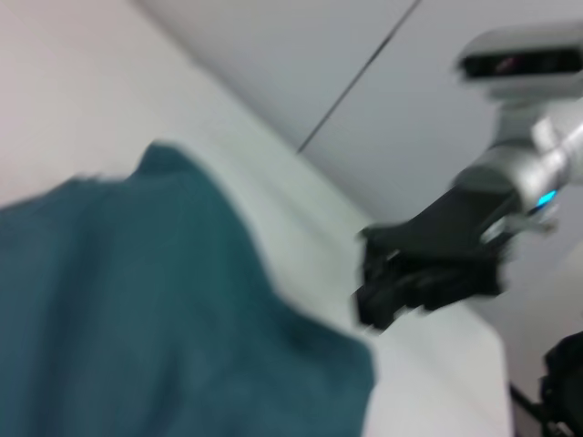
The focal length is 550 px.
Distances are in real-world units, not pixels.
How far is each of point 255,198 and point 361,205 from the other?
292 millimetres

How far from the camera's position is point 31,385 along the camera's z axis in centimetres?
22.3

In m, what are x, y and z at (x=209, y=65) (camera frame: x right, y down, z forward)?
(-0.117, -0.245, 0.866)

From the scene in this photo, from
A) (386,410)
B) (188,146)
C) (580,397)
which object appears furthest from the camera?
(580,397)

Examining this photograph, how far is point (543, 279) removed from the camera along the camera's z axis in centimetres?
78.8

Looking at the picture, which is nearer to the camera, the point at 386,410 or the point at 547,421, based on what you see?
the point at 386,410

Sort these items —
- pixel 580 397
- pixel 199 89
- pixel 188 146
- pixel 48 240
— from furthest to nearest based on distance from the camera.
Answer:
pixel 580 397, pixel 199 89, pixel 188 146, pixel 48 240

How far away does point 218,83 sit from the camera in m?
0.86

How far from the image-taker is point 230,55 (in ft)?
2.79

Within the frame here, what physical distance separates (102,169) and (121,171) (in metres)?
0.02

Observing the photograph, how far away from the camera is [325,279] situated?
0.54 metres

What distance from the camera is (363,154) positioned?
824 mm

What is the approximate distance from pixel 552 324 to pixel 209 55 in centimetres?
211.5

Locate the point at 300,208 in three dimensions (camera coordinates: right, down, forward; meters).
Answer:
(0.018, -0.016, 0.657)

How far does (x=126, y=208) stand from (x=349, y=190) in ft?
1.86

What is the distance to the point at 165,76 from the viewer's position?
0.72m

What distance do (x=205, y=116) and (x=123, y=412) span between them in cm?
50.6

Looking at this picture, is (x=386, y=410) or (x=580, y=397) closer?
(x=386, y=410)

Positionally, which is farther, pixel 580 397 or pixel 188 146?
pixel 580 397

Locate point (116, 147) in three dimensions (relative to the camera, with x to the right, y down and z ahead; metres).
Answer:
(-0.143, -0.063, 0.471)

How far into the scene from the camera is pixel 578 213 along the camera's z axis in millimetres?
754

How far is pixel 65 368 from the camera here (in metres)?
0.24

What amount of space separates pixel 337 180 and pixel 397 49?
0.20 meters
